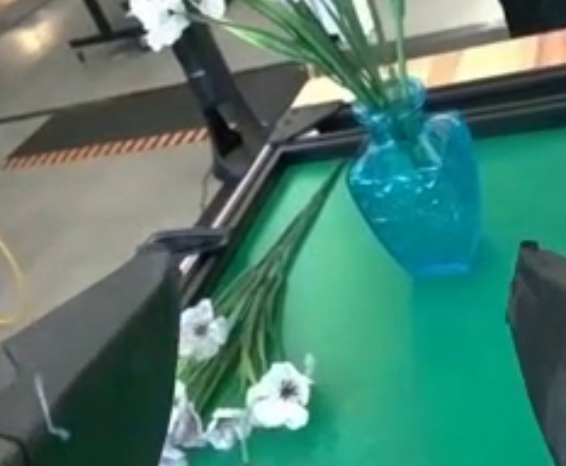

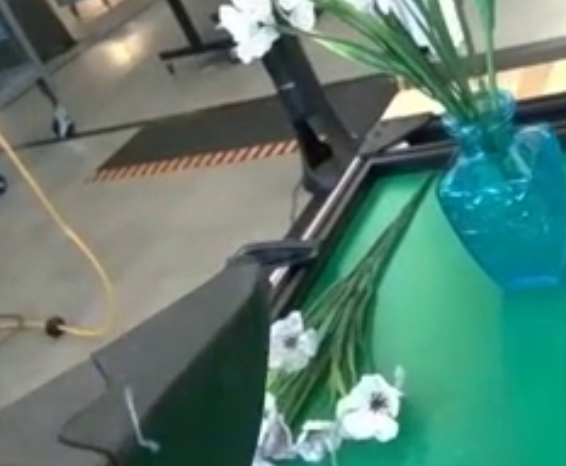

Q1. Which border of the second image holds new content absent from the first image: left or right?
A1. left

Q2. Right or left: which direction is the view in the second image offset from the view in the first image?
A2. left

